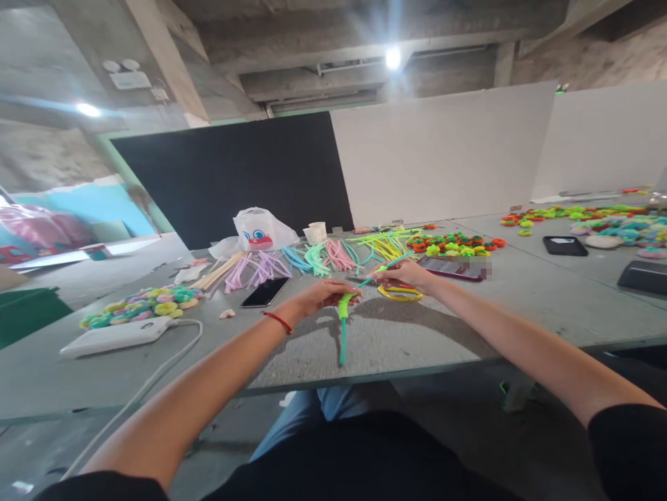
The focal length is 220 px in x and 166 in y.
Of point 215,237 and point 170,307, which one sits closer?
point 170,307

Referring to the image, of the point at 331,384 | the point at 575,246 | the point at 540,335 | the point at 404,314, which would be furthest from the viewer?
the point at 575,246

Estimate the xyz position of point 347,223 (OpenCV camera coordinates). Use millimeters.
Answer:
(74, -170, 1059)

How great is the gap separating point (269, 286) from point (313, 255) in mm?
184

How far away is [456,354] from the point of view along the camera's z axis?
11.39 inches

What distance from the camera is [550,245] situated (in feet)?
1.819

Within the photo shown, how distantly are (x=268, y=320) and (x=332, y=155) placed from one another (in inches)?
33.09

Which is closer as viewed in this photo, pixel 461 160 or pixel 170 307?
pixel 170 307

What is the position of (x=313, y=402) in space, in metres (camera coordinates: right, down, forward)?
(-0.038, 0.417, 0.456)

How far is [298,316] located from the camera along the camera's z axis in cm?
37.8

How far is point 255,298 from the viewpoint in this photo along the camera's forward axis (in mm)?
567

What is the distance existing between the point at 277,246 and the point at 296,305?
595 millimetres

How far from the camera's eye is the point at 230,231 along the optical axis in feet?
3.544

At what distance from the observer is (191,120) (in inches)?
89.95

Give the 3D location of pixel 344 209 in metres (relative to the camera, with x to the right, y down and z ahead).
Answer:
(0.053, -0.249, 0.997)

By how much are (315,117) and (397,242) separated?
65.4 cm

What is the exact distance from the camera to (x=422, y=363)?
28.7 cm

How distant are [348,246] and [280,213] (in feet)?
1.340

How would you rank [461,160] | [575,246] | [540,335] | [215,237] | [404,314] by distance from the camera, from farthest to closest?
[215,237] → [461,160] → [575,246] → [404,314] → [540,335]

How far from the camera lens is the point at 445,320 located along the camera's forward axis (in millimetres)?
355

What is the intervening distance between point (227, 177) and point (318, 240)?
487mm

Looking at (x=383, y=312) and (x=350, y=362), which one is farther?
(x=383, y=312)

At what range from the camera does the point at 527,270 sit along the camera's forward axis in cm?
46.6
